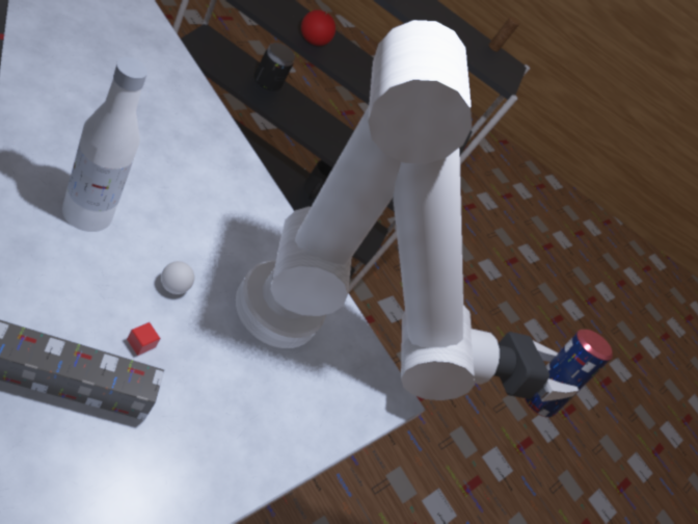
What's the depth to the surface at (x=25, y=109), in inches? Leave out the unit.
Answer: 33.0
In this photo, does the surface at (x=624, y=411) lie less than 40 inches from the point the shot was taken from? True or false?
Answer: false
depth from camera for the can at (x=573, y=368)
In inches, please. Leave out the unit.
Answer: 34.2
